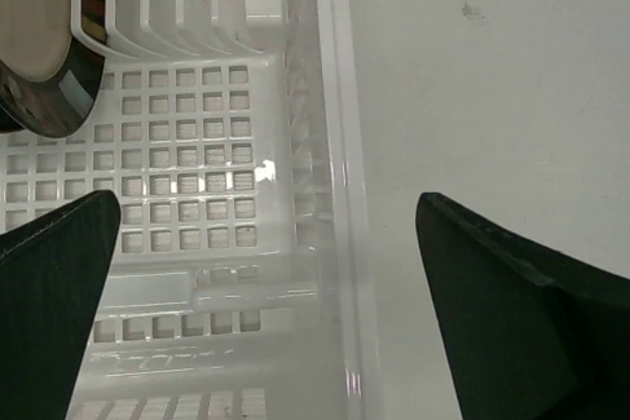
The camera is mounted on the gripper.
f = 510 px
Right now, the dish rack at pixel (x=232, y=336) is 9 inches from the gripper tips.
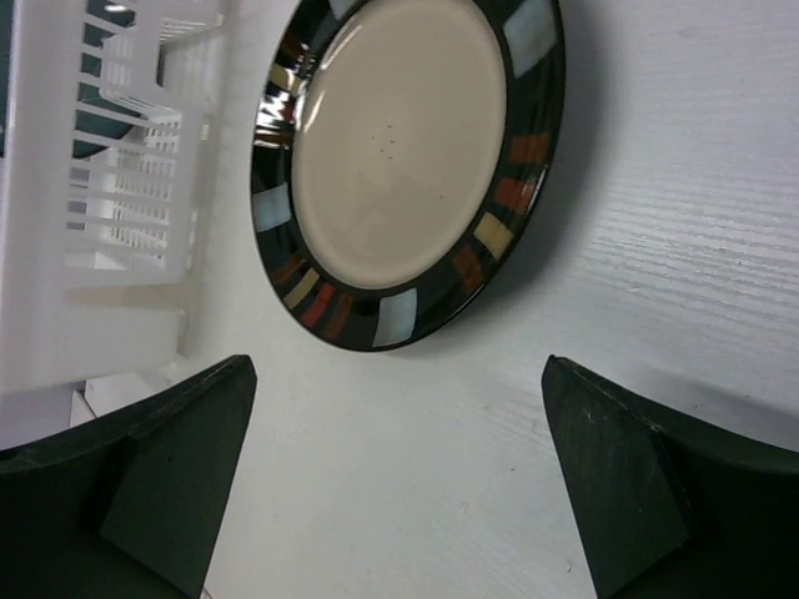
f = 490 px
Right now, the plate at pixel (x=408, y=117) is 6 inches from the gripper tips.
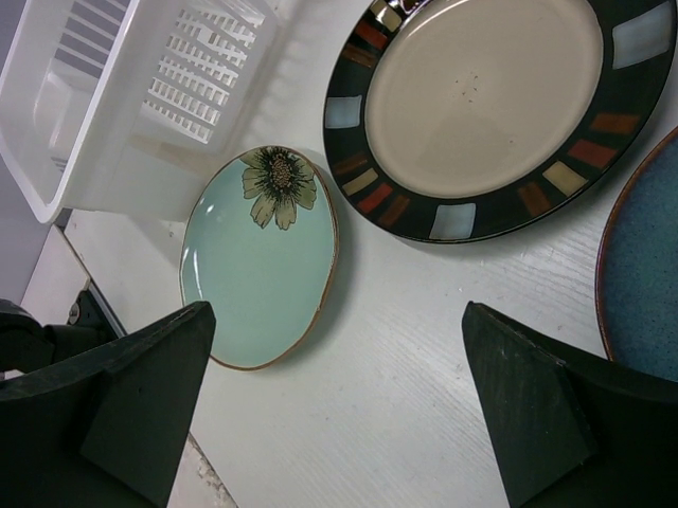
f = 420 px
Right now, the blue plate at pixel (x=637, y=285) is 6 inches from the gripper tips.
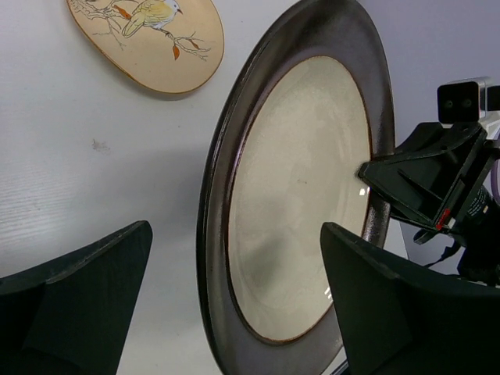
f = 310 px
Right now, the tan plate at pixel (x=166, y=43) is 14 inches from the gripper tips.
